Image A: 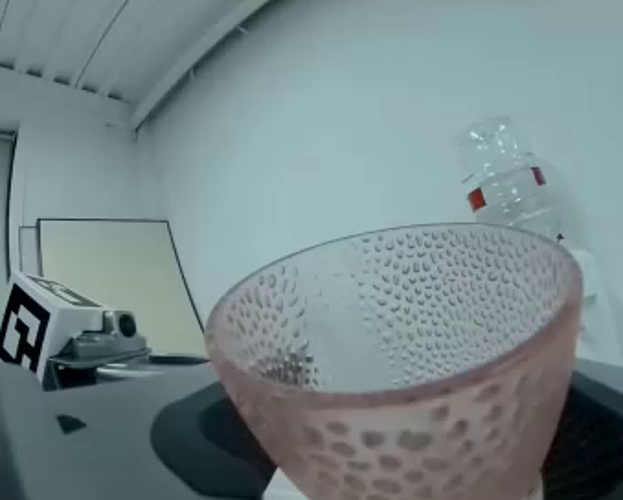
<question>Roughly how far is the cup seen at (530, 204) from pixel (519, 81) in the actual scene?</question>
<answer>approximately 634 mm</answer>
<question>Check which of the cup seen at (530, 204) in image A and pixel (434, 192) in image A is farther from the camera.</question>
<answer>pixel (434, 192) in image A</answer>
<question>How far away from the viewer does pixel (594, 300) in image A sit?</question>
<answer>approximately 459 mm</answer>
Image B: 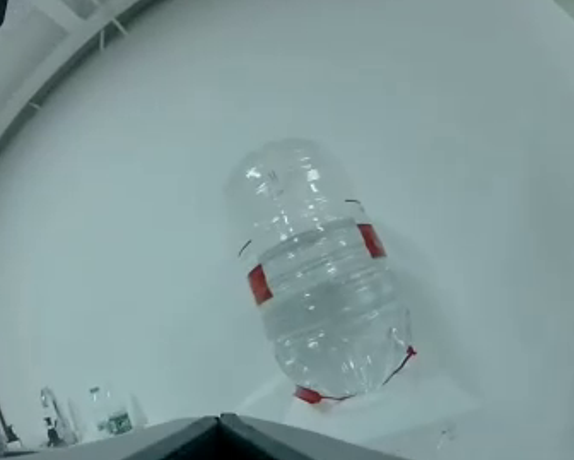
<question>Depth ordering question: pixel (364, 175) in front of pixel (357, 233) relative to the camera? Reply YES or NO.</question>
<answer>NO</answer>
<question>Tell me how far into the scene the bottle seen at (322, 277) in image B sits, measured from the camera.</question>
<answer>approximately 366 mm</answer>
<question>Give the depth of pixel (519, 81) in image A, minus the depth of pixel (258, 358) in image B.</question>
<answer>135 mm</answer>
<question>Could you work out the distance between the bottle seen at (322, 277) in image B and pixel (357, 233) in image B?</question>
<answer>approximately 94 mm</answer>
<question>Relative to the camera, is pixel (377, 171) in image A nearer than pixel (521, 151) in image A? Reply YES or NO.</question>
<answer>NO</answer>
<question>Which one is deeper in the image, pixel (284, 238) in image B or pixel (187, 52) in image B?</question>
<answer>pixel (187, 52) in image B</answer>
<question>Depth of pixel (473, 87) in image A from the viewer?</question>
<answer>approximately 877 mm</answer>
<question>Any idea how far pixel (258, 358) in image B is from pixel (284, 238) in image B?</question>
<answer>approximately 402 mm</answer>
